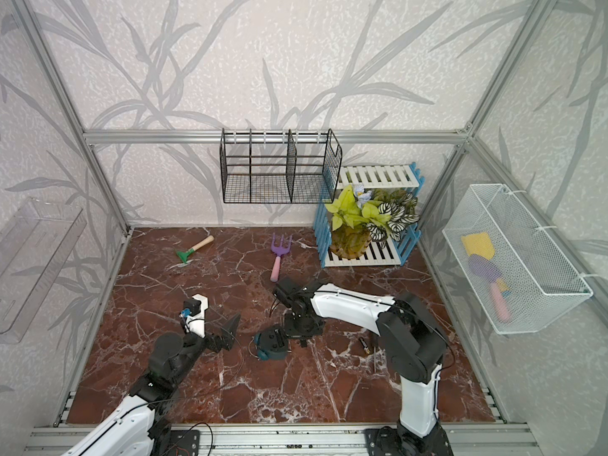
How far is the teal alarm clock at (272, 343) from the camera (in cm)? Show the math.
Edge pixels: (254, 343), (289, 343)
Real size ≈ 10.0 cm
Apparent size = 289 - 254 = 35 px
Focal length ≈ 310 px
Distance from the camera = focal length * real size / apparent size = 310 * 10.0 / 35 = 88.6 cm
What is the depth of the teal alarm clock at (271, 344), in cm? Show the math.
Edge pixels: (271, 327), (271, 360)
Real size ≈ 9.0 cm
Apparent size = 360 - 327 = 33 px
Distance from the camera = focal length * real size / apparent size = 310 * 9.0 / 33 = 84.5 cm
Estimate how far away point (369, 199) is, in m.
0.894
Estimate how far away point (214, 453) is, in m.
0.746
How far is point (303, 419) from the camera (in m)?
0.792
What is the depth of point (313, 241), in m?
1.182
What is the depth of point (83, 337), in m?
0.989
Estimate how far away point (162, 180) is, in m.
1.108
